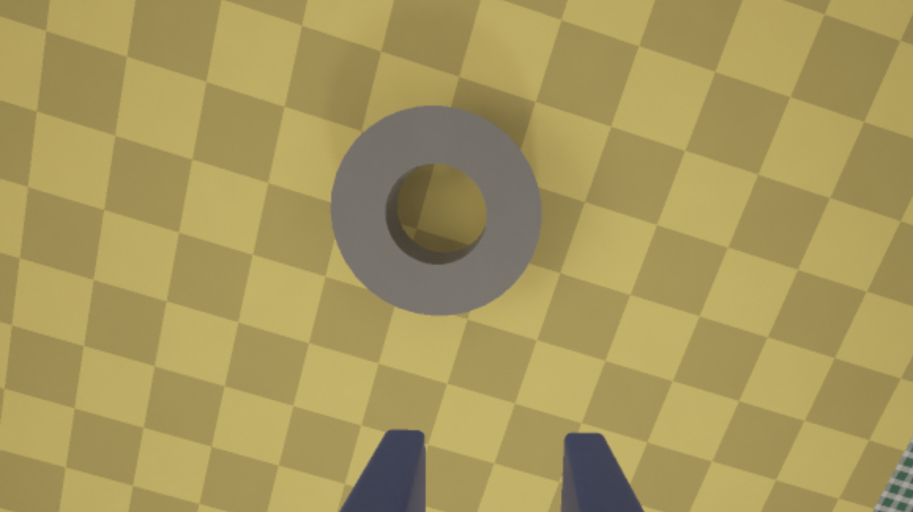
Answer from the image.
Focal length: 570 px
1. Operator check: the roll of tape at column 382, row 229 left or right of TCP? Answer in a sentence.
It's left for the roll of tape.
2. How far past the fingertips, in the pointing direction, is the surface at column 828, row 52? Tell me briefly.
Around 11.7 cm to go.
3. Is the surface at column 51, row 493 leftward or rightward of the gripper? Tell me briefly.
Easy: left.
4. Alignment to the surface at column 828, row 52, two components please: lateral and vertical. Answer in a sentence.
Jog 10.7 cm right and 7.7 cm up.
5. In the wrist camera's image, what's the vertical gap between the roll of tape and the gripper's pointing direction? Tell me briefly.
Roughly 2.2 cm up.
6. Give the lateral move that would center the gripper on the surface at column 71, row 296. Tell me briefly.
15.4 cm left or so.
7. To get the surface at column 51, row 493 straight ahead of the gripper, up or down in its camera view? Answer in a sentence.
Shift down.
